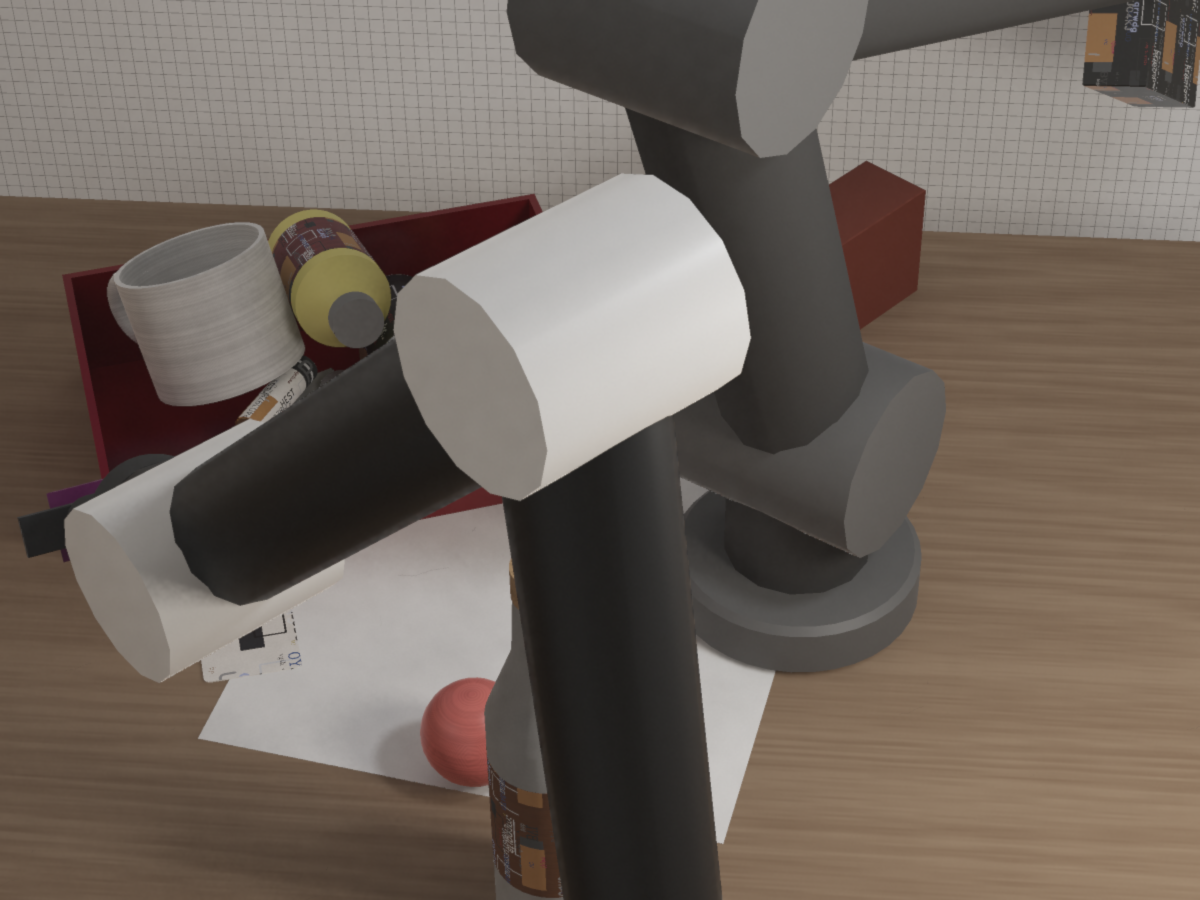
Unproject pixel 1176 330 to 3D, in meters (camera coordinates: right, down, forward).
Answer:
(0.369, -0.077, 1.567)

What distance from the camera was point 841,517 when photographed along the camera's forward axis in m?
1.253

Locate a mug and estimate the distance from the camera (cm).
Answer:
[208,314], 139.6 cm

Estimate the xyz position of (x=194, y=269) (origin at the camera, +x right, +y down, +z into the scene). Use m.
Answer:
(-0.245, -0.109, 1.476)

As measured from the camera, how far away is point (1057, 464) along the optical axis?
4.822 ft

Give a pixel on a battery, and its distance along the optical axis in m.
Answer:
(280, 392), 1.425 m

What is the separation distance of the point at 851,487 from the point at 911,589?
124mm

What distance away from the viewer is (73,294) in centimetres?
148.7

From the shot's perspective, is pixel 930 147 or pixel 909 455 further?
pixel 930 147

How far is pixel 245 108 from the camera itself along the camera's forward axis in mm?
1867

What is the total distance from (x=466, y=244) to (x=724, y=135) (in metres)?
0.576

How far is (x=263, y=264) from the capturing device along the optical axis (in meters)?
1.416

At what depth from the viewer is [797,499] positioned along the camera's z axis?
1265 millimetres

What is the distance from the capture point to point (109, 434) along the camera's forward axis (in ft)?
4.915

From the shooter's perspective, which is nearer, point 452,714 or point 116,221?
point 452,714

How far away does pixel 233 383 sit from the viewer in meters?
1.414

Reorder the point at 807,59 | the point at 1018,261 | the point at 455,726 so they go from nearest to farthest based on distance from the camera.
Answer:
the point at 807,59 < the point at 455,726 < the point at 1018,261

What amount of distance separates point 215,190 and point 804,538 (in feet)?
2.549

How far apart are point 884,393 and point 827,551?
0.111m
